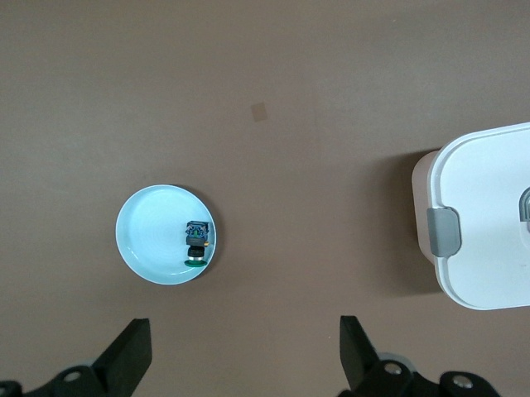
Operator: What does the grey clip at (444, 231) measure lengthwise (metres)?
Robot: 0.066
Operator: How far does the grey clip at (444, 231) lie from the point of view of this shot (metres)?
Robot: 0.407
